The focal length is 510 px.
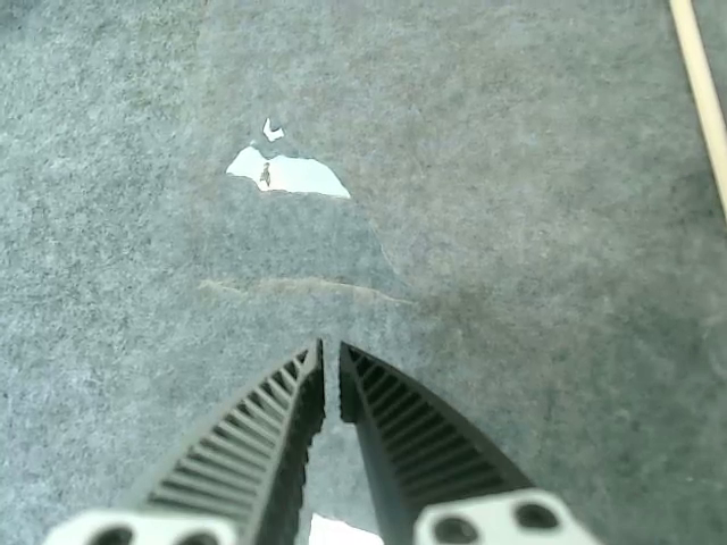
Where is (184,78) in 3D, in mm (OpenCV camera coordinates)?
(-78, -87, 228)

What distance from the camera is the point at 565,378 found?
0.15m

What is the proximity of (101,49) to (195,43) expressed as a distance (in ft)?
0.18

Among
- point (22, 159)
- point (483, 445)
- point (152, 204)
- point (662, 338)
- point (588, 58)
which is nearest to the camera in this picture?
point (483, 445)

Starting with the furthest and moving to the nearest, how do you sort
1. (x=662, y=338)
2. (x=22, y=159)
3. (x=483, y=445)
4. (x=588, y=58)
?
(x=22, y=159) → (x=588, y=58) → (x=662, y=338) → (x=483, y=445)

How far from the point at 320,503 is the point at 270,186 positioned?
11.6 centimetres

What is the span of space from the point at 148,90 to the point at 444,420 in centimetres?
20.6

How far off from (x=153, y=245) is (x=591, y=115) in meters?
0.17

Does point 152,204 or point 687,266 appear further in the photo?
point 152,204

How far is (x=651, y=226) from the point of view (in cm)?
15.9

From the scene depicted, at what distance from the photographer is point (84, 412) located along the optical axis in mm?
197

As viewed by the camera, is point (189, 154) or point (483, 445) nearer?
point (483, 445)

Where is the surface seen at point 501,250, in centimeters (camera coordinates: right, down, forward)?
(4.6, -0.8, 16.9)

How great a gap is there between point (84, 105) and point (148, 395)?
143 mm

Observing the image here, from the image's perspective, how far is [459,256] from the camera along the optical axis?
0.17m

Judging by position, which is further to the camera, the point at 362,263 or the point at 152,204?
the point at 152,204

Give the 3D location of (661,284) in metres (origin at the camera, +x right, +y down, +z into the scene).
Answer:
(0.090, 0.003, 0.154)

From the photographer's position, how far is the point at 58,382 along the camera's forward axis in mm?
204

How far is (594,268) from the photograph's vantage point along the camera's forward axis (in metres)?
0.16

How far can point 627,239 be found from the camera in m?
0.16

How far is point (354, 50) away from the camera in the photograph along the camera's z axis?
8.14 inches

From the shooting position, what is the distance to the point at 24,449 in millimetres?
200

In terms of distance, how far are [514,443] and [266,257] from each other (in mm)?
107
